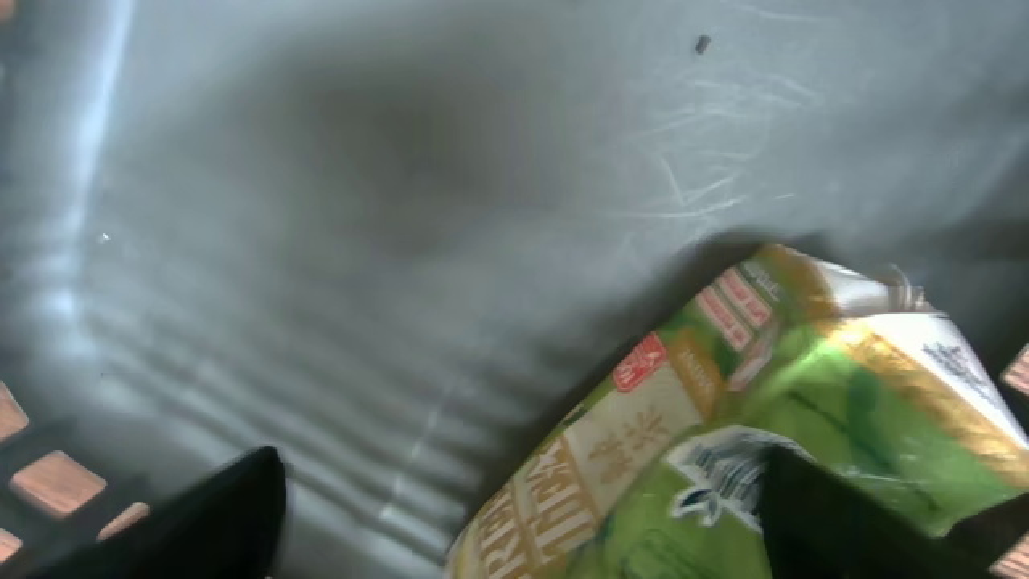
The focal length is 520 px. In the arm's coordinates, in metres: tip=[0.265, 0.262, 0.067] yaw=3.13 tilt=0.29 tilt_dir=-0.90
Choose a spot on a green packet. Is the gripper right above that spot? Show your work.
Green packet: pixel (806, 361)
Spot straight below the gripper: (546, 373)
Offset right in the picture ≈ 0.047 m
Offset up in the picture ≈ 0.027 m
Picture right, in the arm's axes = (cos(yaw), sin(yaw)) = (cos(3.13), sin(3.13)) = (-1.000, 0.012)
Picture up, in the arm's axes = (-sin(yaw), cos(yaw)) = (-0.012, -1.000)
Move = offset right * picture right + offset up * picture up = 0.047 * (-1.000, 0.012) + 0.027 * (-0.012, -1.000) = (-0.047, -0.026) m
New position = tip + move = (0.265, 0.262) + (-0.047, -0.026) = (0.218, 0.236) m
Distance to move = sqrt((-0.047)^2 + (-0.026)^2) = 0.054 m
Lined up (within 0.02 m)? 0.054 >= 0.02, so no
